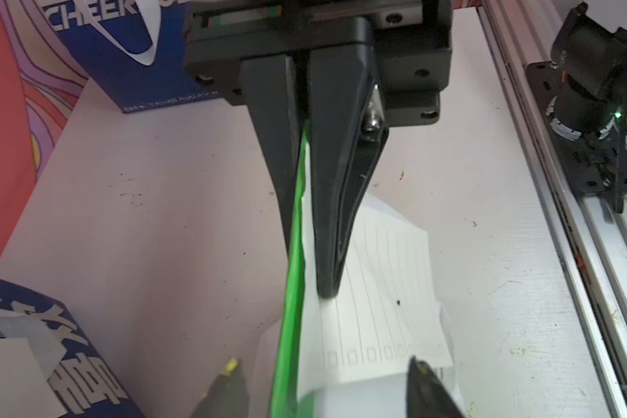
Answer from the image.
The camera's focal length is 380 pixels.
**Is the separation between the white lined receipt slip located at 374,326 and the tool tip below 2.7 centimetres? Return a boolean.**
False

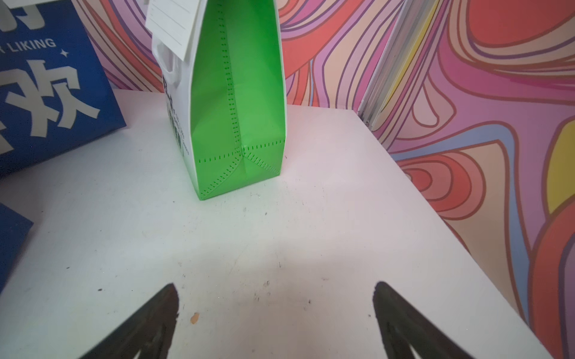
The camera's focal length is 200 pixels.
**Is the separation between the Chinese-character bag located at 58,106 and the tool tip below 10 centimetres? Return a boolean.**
False

